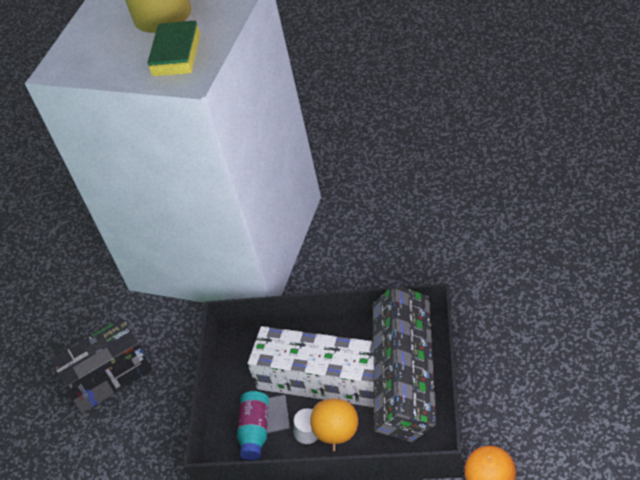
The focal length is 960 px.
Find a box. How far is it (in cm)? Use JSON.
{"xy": [313, 365], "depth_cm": 147.3}
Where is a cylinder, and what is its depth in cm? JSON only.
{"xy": [303, 427], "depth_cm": 143.6}
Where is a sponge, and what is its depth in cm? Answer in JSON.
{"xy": [174, 48], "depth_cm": 132.6}
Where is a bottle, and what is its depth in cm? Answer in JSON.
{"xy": [252, 424], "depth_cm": 145.5}
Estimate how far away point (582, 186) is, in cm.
172.4
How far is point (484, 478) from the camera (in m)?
1.332
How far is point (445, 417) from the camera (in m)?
1.465
